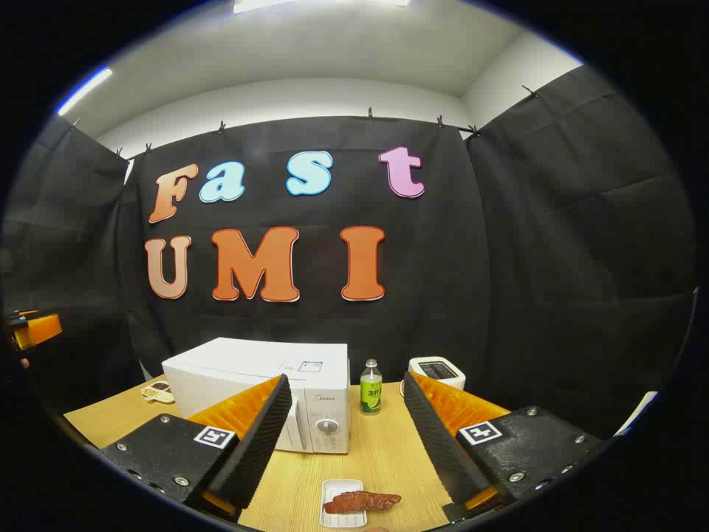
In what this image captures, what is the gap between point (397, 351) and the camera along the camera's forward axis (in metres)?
0.825

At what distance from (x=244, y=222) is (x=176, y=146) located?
678mm

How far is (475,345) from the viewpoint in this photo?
0.847 m

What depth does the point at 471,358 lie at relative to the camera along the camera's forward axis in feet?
2.756

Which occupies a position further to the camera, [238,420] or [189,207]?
[189,207]

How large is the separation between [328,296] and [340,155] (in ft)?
2.126

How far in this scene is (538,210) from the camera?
0.662 meters

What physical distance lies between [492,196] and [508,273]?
0.396m

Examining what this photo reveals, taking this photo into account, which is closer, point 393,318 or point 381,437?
point 381,437

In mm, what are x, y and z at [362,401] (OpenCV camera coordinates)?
(26, 425, 553)

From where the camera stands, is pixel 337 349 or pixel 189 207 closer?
pixel 337 349

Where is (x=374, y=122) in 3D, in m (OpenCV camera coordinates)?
(0.104, -0.770, 0.921)

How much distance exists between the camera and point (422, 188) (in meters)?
0.896

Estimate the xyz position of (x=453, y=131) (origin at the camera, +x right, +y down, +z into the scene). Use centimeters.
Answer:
(53.3, -80.9, 97.8)

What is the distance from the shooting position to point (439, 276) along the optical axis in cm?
86.3

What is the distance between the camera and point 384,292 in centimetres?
84.2

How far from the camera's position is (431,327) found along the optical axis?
0.844 metres

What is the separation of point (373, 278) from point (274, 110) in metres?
1.163

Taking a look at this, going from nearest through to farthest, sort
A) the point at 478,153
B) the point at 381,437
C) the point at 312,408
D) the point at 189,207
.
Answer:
the point at 312,408 → the point at 381,437 → the point at 189,207 → the point at 478,153

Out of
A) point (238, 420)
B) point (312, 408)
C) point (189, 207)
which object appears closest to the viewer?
point (238, 420)

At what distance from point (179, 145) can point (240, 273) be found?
0.857 metres

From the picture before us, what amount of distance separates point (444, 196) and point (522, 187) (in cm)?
35.1

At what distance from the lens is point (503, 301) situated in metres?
0.807
